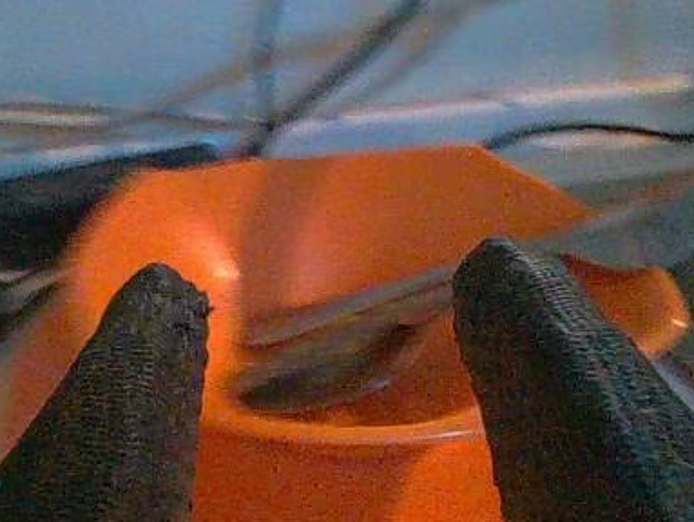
Query: i need the depth for the metal utensil at (334, 356)
Result: The depth is 26 cm.
Query: i need the depth for pixel (528, 392)
Result: The depth is 8 cm.
Query: i need the depth for pixel (278, 26)
Result: The depth is 40 cm.
Query: i need the depth for pixel (298, 343)
Result: The depth is 27 cm.
Query: i need the depth for pixel (256, 98)
Result: The depth is 42 cm.
Query: i need the depth for pixel (366, 319)
Result: The depth is 26 cm.
